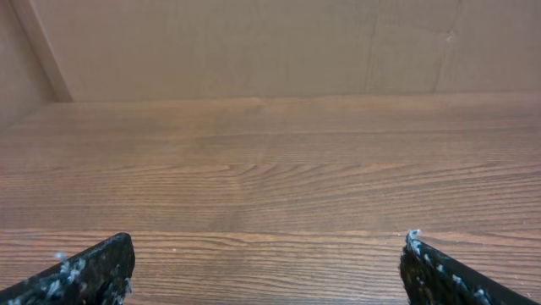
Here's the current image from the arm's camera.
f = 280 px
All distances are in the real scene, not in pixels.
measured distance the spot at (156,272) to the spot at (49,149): 0.363 metres
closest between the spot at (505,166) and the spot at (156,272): The spot at (156,272)
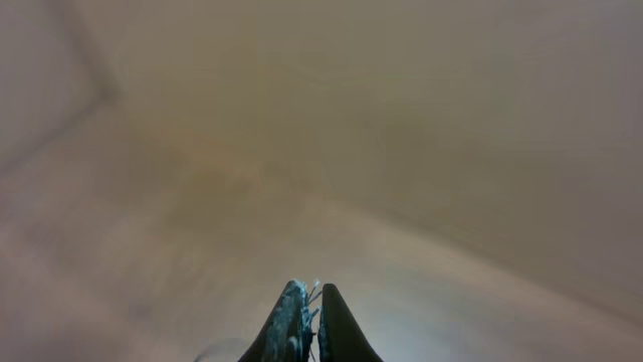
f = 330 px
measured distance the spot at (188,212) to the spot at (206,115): 0.234 metres
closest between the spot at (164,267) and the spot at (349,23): The spot at (349,23)
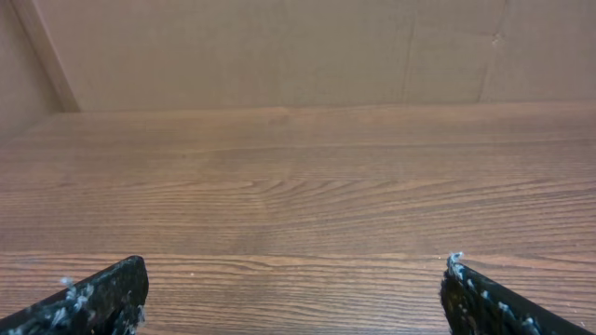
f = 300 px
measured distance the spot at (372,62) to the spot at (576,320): 0.464 metres
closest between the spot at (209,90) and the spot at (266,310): The spot at (266,310)
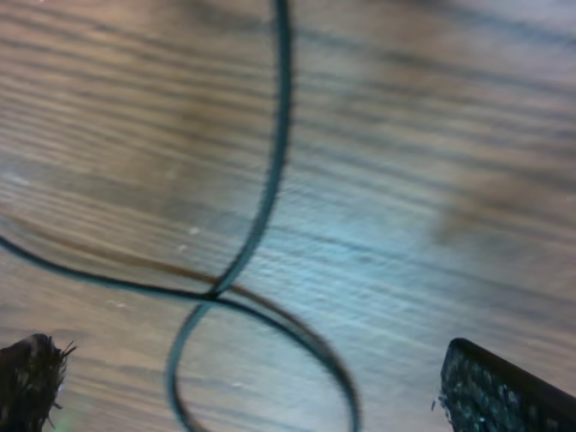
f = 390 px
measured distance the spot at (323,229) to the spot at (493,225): 0.049 metres
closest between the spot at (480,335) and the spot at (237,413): The spot at (480,335)
